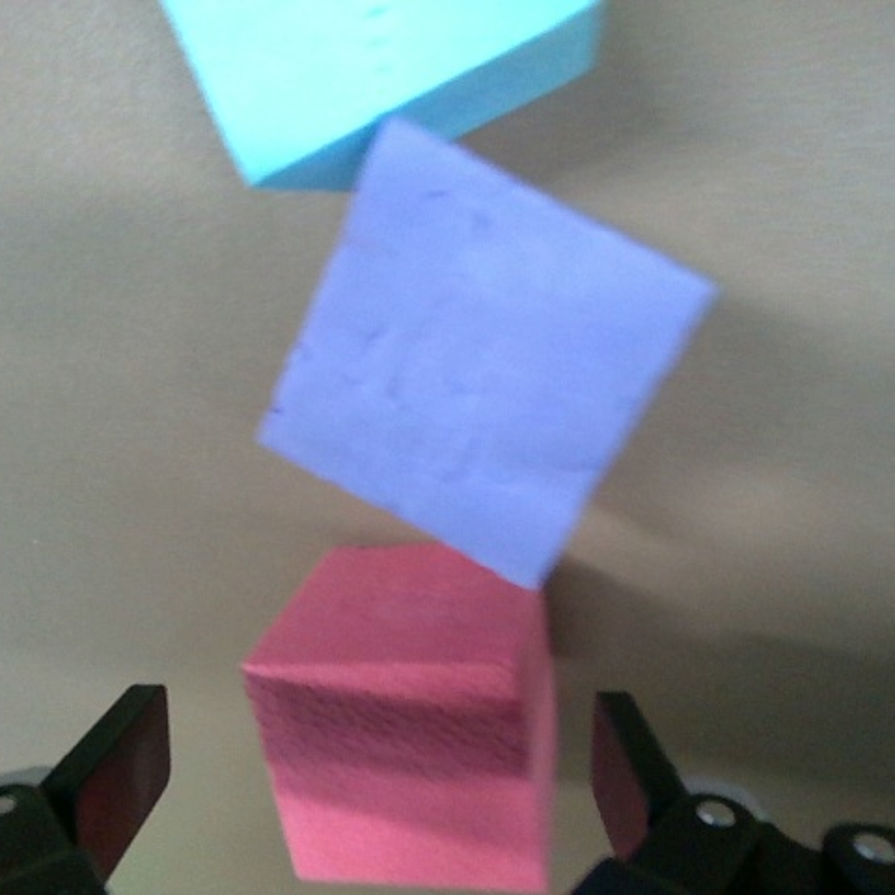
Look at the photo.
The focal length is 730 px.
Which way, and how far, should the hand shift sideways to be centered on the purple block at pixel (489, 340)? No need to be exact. right: 2 cm
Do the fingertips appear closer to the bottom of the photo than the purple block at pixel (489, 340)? yes
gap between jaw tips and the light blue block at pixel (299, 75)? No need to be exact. 13 cm
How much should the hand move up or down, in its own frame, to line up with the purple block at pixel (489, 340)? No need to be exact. up: 8 cm
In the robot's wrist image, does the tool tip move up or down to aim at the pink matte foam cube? up
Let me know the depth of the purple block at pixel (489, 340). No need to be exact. 12 cm
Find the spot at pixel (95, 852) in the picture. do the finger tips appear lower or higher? higher
